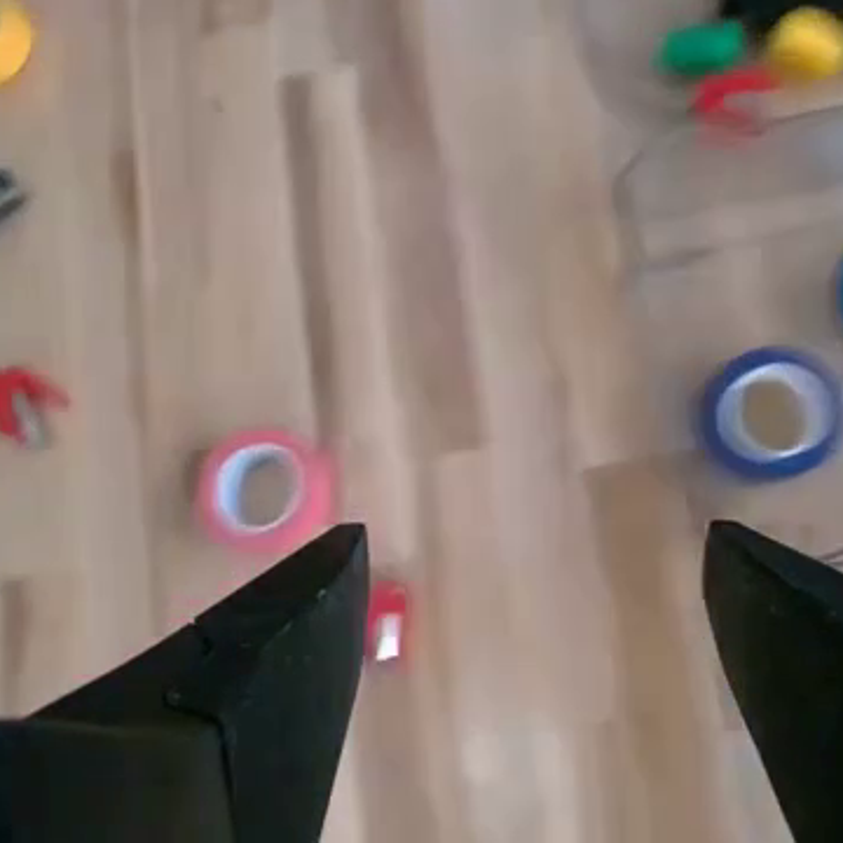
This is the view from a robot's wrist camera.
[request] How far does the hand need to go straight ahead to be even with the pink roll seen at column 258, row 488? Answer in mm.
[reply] 261 mm
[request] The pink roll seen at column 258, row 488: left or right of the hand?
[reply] Left
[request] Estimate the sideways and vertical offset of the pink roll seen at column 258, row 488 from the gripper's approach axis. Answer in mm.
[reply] Left: 123 mm, down: 116 mm
